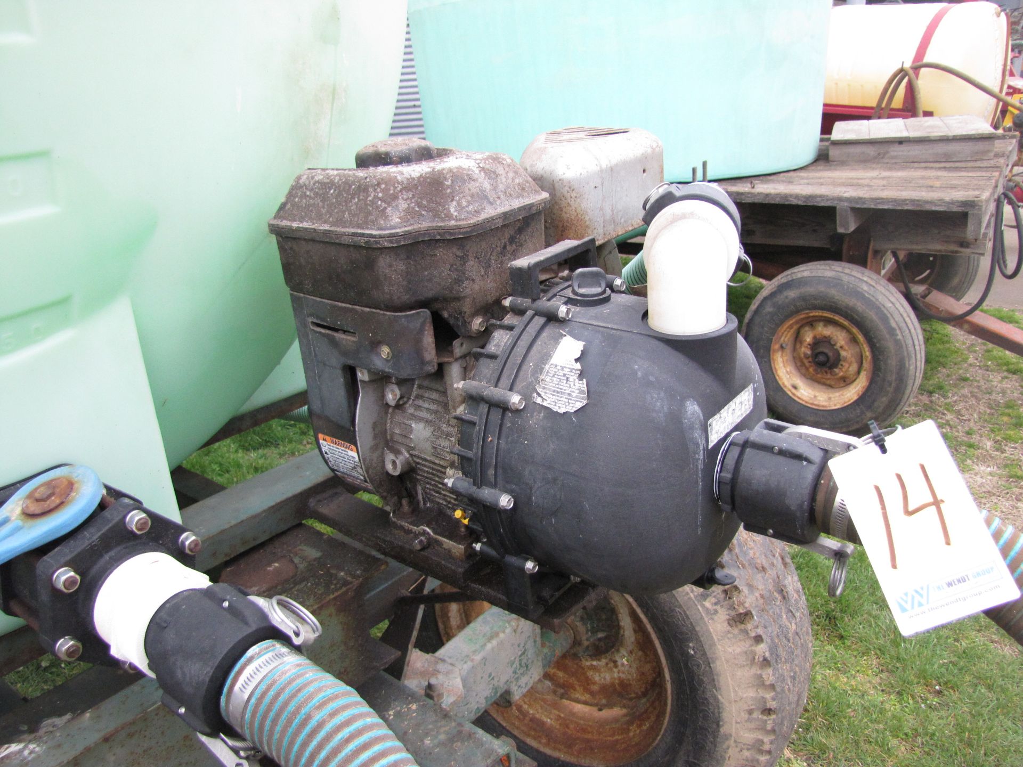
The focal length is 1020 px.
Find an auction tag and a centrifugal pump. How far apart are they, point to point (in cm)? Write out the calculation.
Auction tag: pixel (923, 531), depth ≈ 69.7 cm
Centrifugal pump: pixel (520, 367), depth ≈ 83.6 cm
Gap across the image ≈ 29.8 cm
Depth gap = 83.6 - 69.7 = 13.9 cm
Distance = sqrt(gap across the image^2 + depth gap^2) = sqrt(29.8^2 + 13.9^2) = 32.9 cm
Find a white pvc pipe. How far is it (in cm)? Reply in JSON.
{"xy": [690, 267], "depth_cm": 74.5}
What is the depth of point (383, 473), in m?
1.020
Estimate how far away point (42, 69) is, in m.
0.734
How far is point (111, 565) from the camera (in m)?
0.777
